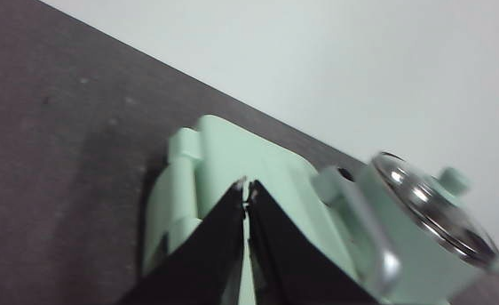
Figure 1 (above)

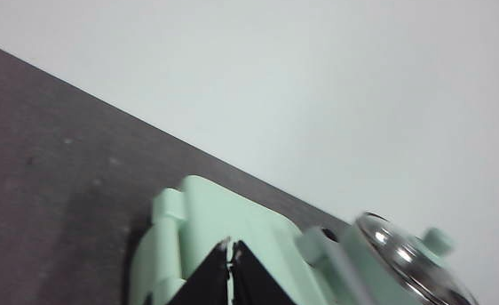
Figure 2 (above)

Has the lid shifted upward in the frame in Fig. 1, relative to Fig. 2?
yes
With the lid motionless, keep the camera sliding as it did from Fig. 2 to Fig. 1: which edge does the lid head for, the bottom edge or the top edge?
the top edge
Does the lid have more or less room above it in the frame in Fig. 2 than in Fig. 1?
more
